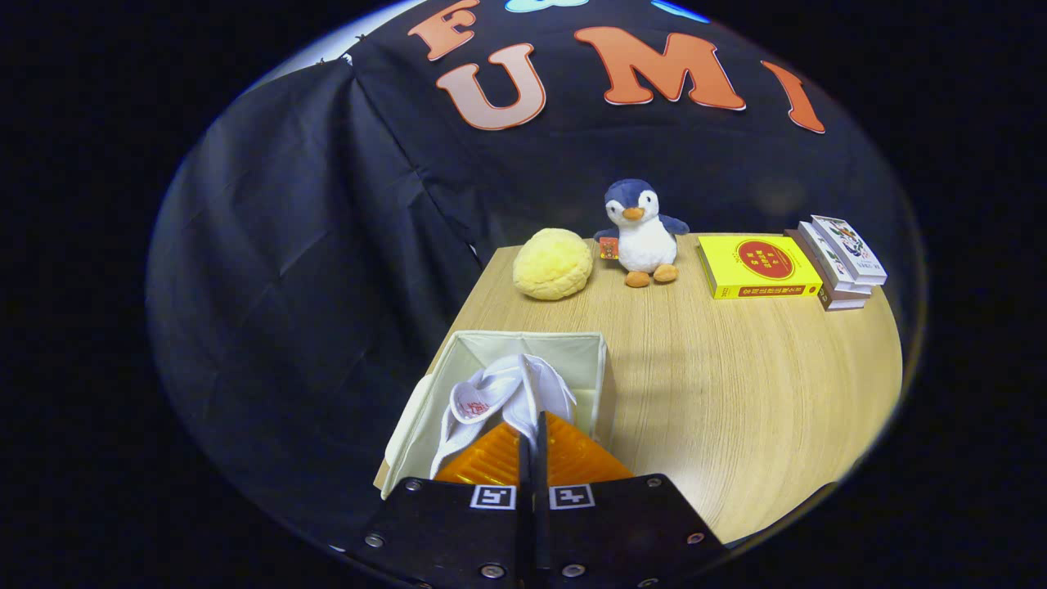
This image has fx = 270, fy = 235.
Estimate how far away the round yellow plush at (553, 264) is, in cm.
53.3
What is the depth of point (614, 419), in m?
0.342
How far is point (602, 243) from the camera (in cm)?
52.9
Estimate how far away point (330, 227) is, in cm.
61.6
